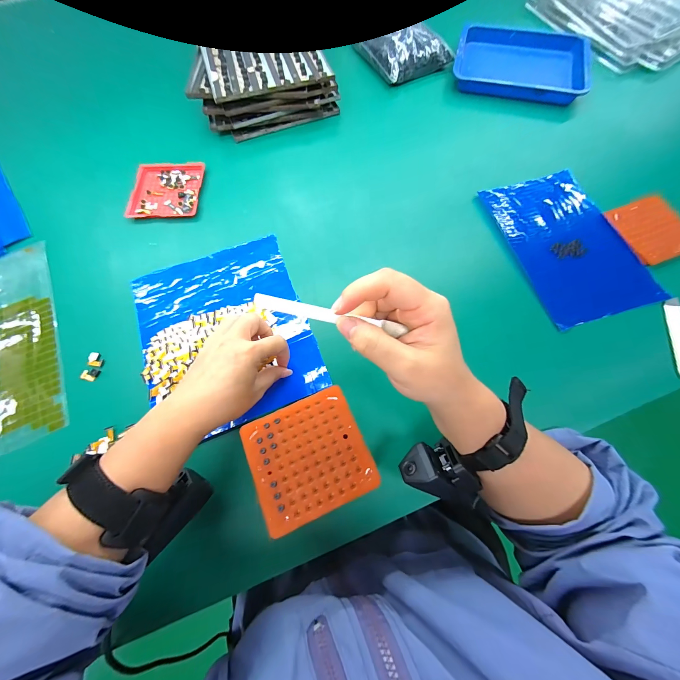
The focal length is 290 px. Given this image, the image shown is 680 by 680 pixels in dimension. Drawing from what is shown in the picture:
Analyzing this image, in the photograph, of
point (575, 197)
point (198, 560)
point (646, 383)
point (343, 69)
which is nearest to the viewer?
point (198, 560)

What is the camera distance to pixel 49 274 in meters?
0.389

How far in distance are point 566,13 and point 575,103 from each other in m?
0.236

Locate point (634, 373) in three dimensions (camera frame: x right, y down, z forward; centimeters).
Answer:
(32.1, 3.7, 31.2)

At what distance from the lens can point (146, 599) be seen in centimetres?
25.4

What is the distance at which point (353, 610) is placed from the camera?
210 millimetres

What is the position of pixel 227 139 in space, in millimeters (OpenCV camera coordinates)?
(-181, -324, 461)

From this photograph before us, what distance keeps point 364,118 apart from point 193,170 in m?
0.296

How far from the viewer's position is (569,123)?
0.479 meters

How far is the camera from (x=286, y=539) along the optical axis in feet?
0.878

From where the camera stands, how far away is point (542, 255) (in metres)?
0.377

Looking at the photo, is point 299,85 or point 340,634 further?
point 299,85

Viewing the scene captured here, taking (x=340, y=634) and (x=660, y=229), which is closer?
(x=340, y=634)

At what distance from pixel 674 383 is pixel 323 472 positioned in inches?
15.46

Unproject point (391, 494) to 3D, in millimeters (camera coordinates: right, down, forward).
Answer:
(51, 152, 281)

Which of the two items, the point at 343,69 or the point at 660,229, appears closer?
the point at 660,229

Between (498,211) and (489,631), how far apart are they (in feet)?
1.450

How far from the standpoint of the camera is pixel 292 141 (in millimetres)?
457

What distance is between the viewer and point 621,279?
1.146 ft

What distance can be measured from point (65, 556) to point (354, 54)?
75.1 centimetres

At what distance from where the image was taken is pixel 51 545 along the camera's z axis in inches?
6.51

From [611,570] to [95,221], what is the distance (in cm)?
67.1

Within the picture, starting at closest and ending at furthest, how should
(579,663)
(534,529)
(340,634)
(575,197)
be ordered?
(579,663), (340,634), (534,529), (575,197)
